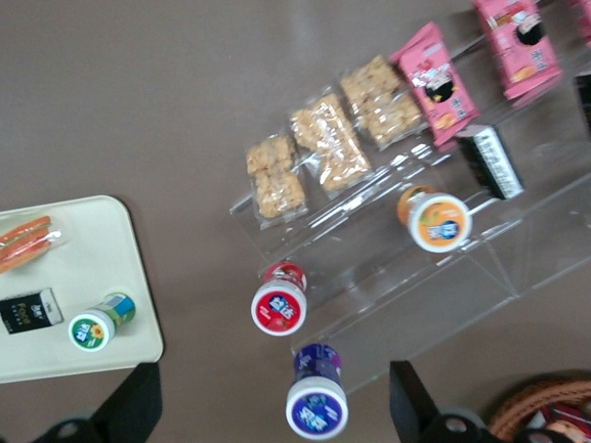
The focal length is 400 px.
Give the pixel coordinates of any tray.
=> (x=84, y=245)
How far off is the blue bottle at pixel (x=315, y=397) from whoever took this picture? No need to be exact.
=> 340 millimeters
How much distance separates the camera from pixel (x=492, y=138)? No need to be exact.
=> 368 millimeters
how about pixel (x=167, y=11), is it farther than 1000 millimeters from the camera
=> nope
